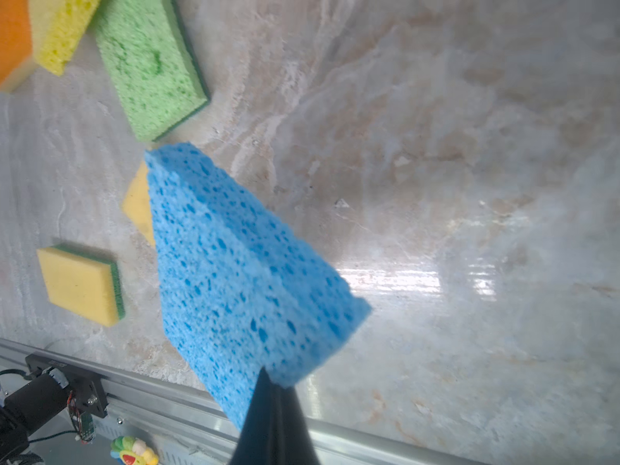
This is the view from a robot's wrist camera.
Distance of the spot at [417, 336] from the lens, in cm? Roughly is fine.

Roughly 19 centimeters.

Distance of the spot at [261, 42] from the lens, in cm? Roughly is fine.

Roughly 17 centimeters.

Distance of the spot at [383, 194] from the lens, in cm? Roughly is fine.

Roughly 17 centimeters.

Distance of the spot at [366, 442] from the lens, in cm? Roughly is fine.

Roughly 23 centimeters.

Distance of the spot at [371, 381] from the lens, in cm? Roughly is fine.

Roughly 21 centimeters.

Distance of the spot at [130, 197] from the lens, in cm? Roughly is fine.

Roughly 21 centimeters.

